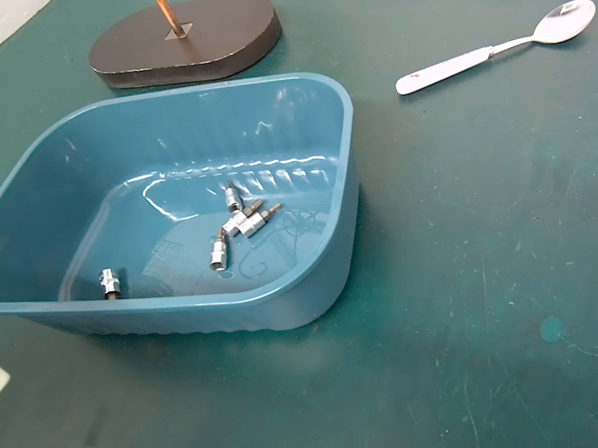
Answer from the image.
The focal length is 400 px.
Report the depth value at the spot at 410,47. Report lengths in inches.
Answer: I'd say 15.9 inches.
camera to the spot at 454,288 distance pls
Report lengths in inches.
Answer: About 9.4 inches.
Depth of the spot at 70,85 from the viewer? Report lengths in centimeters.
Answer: Approximately 55.5 centimeters.
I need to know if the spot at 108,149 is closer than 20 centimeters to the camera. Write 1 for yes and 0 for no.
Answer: 0
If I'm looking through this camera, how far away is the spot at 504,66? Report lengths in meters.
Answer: It's roughly 0.346 meters from the lens.
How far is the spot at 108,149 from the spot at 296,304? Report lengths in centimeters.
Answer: Roughly 23.2 centimeters in a straight line.
